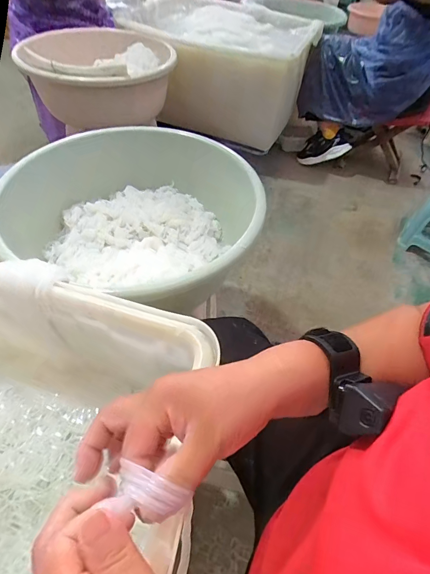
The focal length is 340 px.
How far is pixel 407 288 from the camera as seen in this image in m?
1.086

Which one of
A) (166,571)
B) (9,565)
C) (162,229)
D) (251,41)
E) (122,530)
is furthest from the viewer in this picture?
(251,41)

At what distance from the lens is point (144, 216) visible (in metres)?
0.745

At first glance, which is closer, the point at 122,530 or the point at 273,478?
the point at 122,530

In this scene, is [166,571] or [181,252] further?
[181,252]

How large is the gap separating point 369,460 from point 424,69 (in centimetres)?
126.2

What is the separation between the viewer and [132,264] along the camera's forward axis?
625mm

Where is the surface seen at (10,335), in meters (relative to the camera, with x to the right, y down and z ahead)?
(-0.326, 0.078, 0.549)

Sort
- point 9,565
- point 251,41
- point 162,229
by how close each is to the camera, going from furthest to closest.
1. point 251,41
2. point 162,229
3. point 9,565

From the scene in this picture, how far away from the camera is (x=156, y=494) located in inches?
7.39

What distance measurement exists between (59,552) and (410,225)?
128.5 centimetres

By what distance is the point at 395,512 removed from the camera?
17.6cm

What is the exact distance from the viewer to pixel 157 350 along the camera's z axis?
447mm

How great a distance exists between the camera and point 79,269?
0.643m

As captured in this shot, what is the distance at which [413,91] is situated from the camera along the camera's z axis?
111.0 centimetres

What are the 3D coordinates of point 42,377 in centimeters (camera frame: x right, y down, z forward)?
(-29.2, 15.4, 57.8)

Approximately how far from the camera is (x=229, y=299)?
1028mm

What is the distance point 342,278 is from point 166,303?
2.673ft

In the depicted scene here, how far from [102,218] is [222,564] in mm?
725

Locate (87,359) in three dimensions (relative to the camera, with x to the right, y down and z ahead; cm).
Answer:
(-20.5, 11.6, 54.5)

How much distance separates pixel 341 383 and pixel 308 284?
0.894 metres

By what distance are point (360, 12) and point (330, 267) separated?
1.091 m
